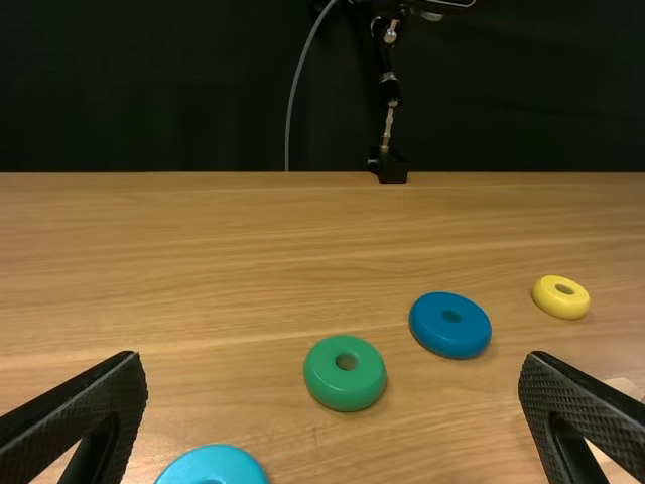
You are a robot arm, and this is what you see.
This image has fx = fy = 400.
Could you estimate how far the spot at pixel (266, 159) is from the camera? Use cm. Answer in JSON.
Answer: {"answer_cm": 65.9}
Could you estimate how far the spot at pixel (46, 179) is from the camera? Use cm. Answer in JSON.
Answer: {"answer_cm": 51.4}
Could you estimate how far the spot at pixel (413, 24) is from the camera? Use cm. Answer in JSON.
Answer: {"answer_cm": 63.1}
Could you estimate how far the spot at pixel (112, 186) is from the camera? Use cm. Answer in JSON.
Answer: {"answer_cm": 51.8}
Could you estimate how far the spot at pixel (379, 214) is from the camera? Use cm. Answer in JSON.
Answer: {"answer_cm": 51.8}
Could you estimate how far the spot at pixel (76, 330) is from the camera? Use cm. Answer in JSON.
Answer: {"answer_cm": 29.9}
